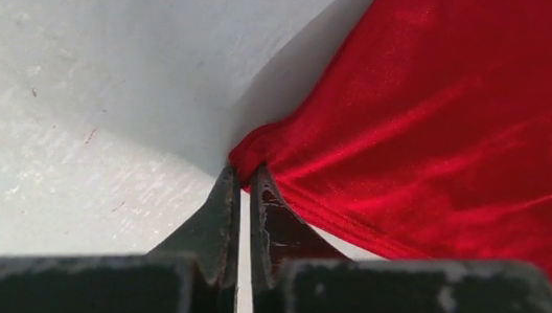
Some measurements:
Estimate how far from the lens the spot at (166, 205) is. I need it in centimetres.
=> The spot at (166, 205) sits about 15.2 centimetres away.
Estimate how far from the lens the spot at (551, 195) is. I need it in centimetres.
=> The spot at (551, 195) sits about 21.2 centimetres away.
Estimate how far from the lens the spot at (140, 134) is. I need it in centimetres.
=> The spot at (140, 134) sits about 12.9 centimetres away.
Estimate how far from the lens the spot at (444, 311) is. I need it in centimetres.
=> The spot at (444, 311) sits about 3.3 centimetres away.
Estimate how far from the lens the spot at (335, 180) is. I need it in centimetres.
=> The spot at (335, 180) sits about 16.1 centimetres away.
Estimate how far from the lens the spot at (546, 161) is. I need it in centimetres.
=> The spot at (546, 161) sits about 19.4 centimetres away.
